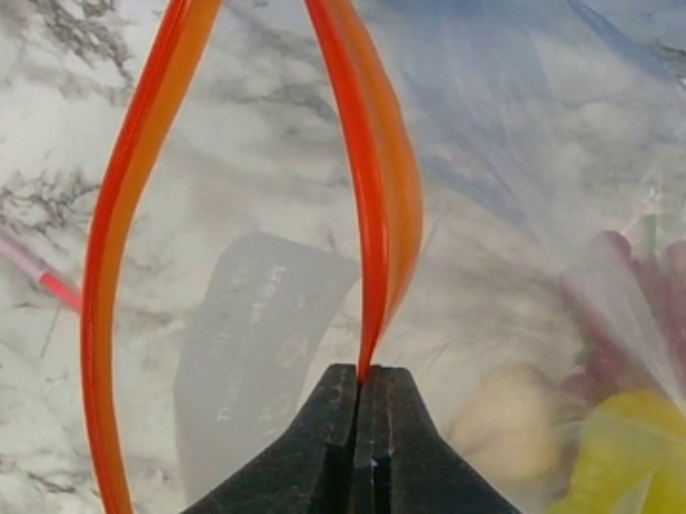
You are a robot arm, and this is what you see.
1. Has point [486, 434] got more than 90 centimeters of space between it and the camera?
No.
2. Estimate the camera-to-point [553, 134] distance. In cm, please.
39.4 centimeters.
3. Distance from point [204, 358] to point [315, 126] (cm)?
13.2 centimeters.
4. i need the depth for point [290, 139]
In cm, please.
43.7 centimeters.
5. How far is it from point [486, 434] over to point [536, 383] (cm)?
3.2 centimeters.
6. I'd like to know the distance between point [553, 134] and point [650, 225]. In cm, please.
6.5 centimeters.
